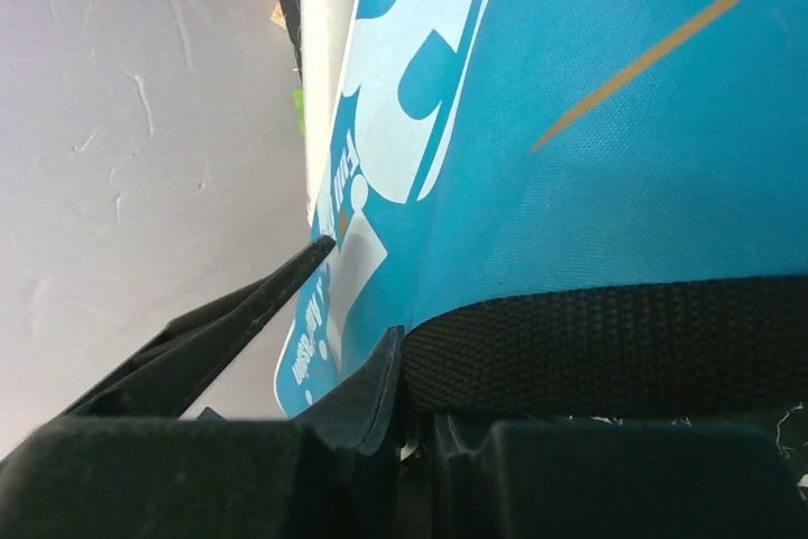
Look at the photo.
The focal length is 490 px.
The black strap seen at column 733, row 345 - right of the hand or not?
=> yes
